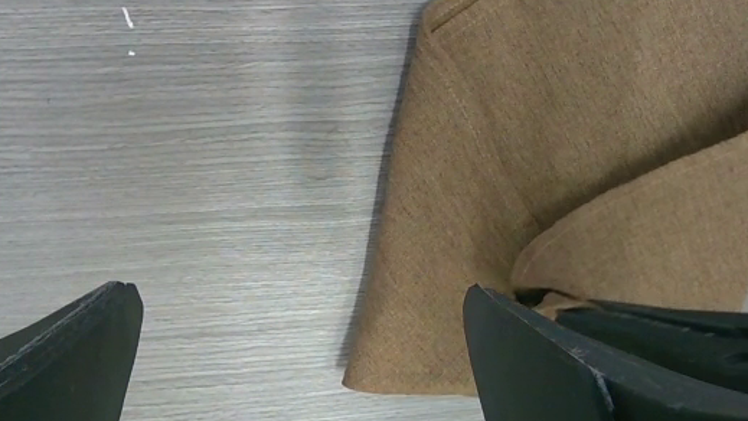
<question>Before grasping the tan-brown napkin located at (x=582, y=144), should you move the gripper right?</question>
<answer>yes</answer>
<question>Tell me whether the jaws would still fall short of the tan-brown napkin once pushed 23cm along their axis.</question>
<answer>no</answer>
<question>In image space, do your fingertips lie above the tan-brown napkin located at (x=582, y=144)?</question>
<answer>no</answer>
